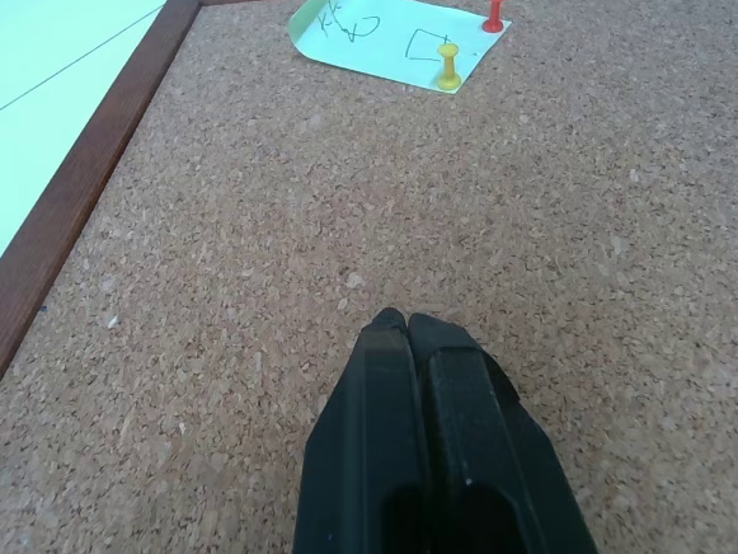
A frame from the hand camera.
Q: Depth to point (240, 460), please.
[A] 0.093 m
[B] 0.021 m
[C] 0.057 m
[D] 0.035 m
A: A
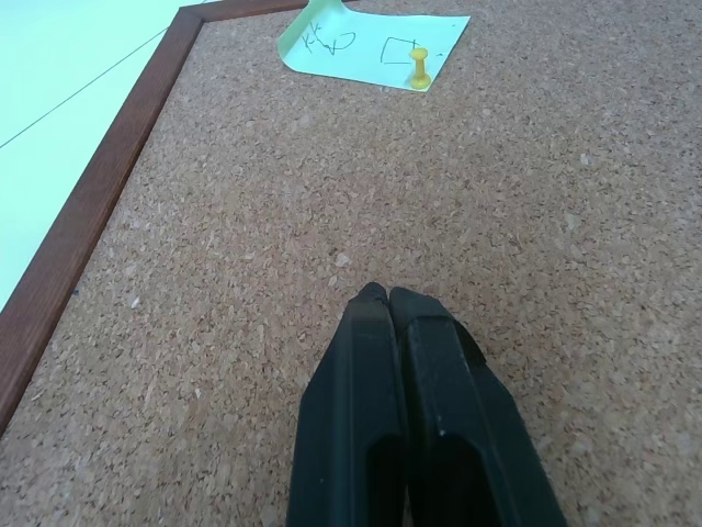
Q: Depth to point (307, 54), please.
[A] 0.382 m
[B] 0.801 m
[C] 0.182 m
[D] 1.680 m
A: C
